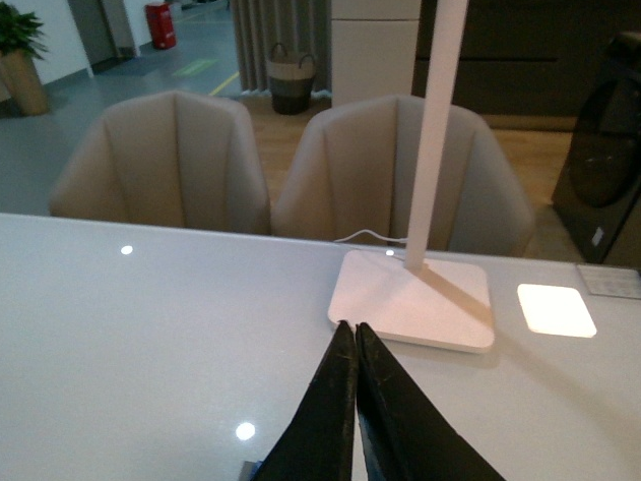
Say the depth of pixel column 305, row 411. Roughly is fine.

Approximately 7 cm.

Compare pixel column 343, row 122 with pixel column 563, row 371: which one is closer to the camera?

Pixel column 563, row 371.

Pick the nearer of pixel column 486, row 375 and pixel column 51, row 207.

Pixel column 486, row 375.

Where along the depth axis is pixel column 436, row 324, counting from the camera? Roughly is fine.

Approximately 53 cm.

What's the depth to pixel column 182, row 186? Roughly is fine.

Approximately 95 cm.

